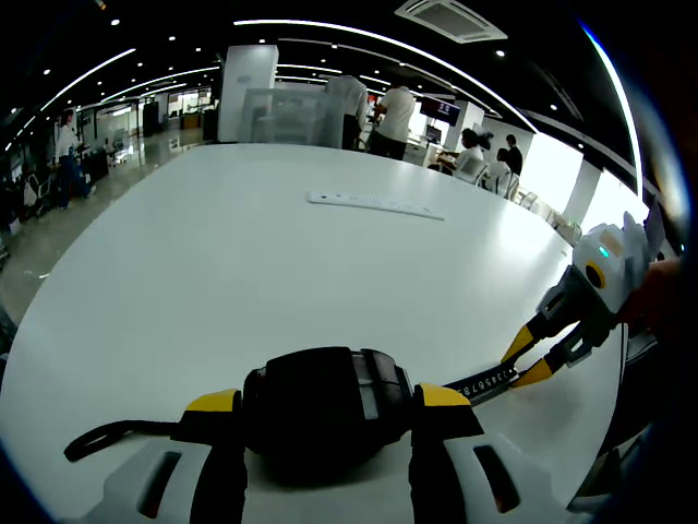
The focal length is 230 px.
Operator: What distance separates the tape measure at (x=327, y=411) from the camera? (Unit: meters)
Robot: 0.069
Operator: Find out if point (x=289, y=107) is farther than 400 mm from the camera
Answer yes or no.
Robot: Yes
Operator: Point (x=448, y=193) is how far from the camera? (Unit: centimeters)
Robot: 66.4
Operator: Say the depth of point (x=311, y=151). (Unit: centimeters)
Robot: 71.3
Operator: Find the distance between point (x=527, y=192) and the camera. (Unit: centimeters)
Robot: 355.2
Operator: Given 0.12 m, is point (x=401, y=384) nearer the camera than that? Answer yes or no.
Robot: Yes
